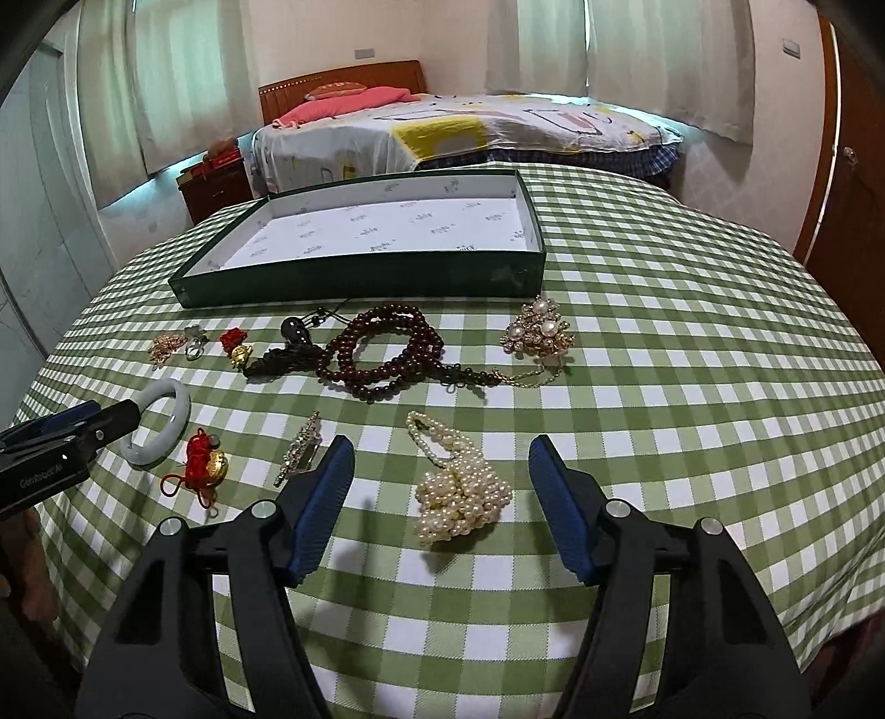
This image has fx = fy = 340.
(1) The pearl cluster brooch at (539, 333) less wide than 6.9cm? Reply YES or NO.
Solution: YES.
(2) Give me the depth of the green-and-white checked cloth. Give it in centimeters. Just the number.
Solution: 15.5
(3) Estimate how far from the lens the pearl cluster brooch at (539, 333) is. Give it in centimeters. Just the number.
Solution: 18.0
